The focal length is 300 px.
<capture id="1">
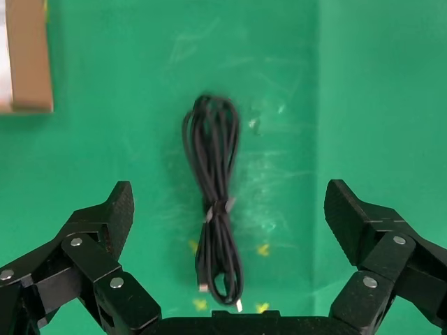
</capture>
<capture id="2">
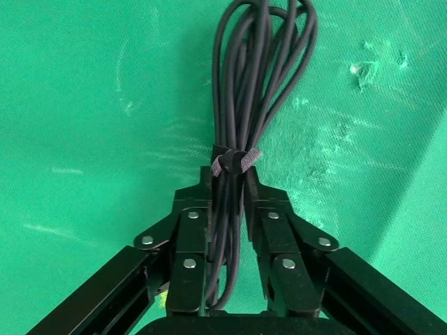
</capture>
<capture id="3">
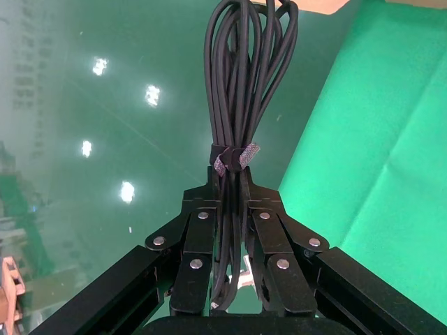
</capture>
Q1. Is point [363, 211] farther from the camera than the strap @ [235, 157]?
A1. Yes.

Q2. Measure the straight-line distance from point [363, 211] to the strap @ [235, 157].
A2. Roughly 30.9 cm.

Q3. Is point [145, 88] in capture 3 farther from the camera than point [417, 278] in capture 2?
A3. Yes.

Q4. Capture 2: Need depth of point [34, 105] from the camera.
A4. Roughly 17.7 cm.

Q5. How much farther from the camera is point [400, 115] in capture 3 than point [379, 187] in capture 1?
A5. 9.6 cm.

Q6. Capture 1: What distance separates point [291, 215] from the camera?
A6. Roughly 27.5 cm.

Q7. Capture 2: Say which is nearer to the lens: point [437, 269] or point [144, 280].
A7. Point [144, 280].

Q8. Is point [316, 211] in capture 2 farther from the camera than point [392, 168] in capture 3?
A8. No.

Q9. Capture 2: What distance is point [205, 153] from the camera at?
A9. Roughly 18.1 cm.

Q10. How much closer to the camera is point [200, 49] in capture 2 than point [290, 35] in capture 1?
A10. 8.3 cm.

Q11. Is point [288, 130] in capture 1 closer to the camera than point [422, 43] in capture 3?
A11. Yes.

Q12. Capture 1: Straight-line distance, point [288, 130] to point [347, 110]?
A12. Roughly 5.2 cm.

